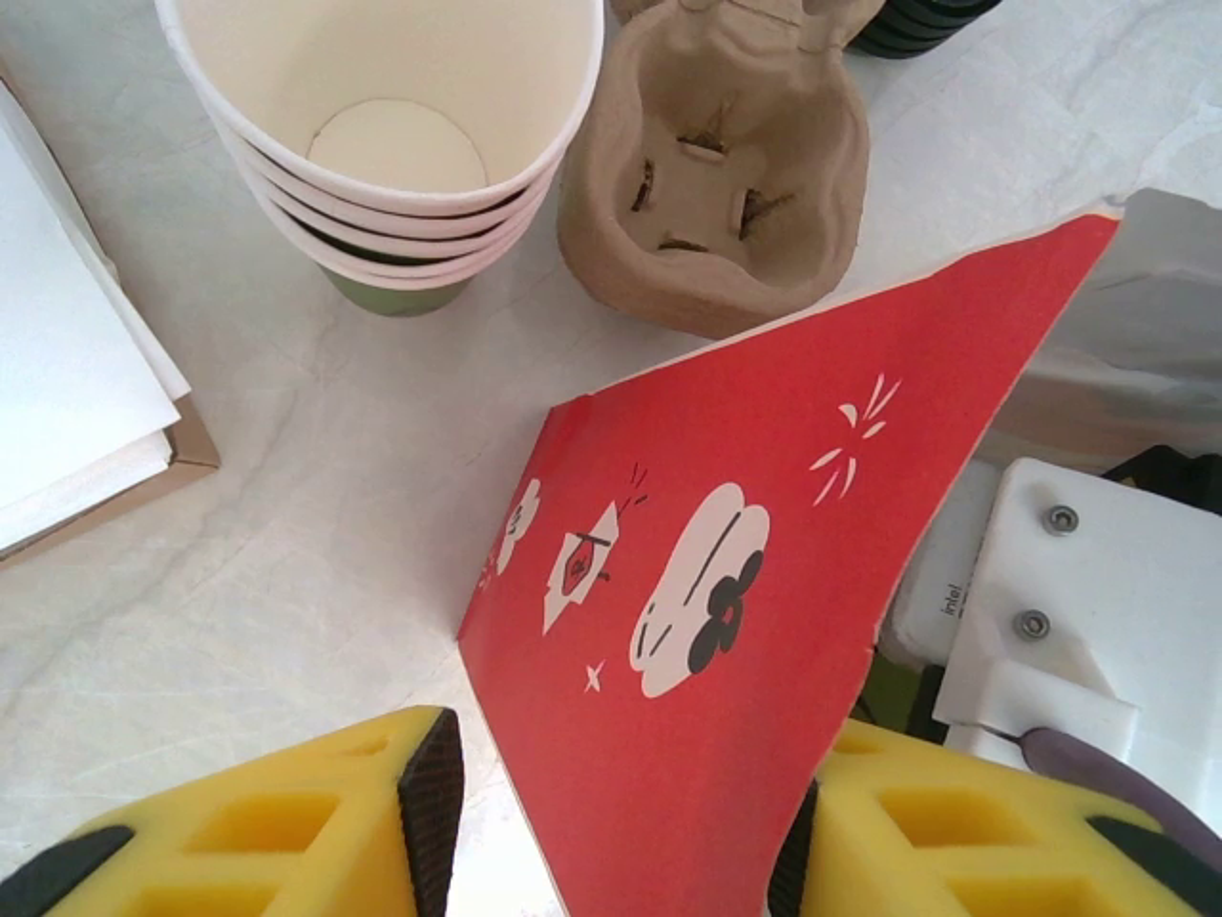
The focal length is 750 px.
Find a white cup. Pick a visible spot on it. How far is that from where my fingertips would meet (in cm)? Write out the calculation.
Where the fingertips would meet: pixel (606, 744), depth ≈ 9.3 cm
White cup: pixel (405, 106), depth ≈ 25.1 cm
Forward = object depth − fingertip depth = 25.1 − 9.3 = 15.8 cm
Right of the fingertips ≈ -6.6 cm
Down from the fingertips ≈ -15.5 cm
Straight-line distance = √(forward² + right² + down²) = √(15.8² + (-6.6)² + (-15.5)²) = 23.1 cm
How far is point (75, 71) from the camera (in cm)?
28.6
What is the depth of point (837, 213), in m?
0.273
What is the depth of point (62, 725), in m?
0.278
